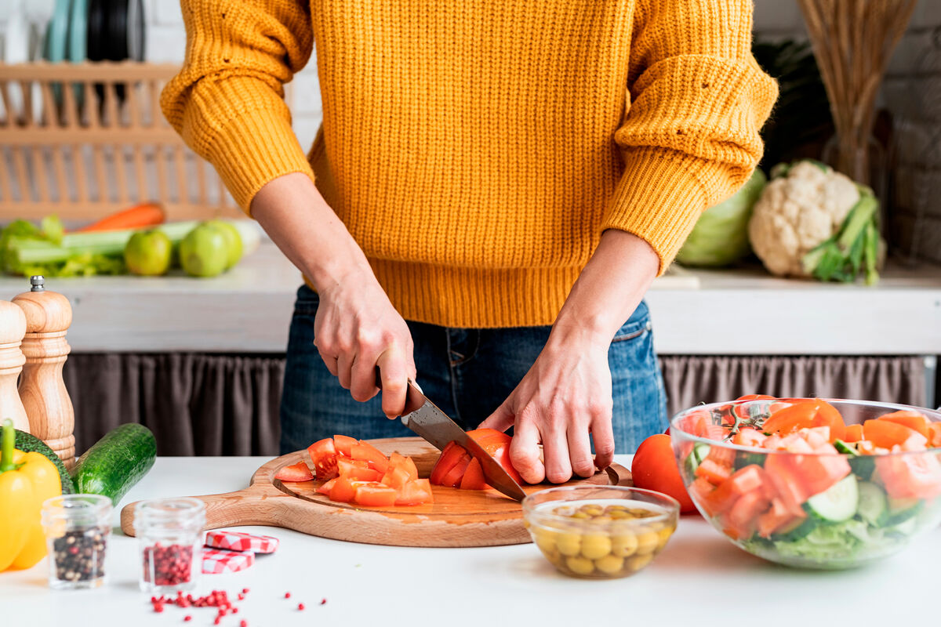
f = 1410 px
camera depth of the glass spice jar @ x=76, y=540 = 1.14 m.
distance from camera to point x=659, y=125 = 1.43 m.
depth at the glass bowl of olives @ x=601, y=528 = 1.15 m.
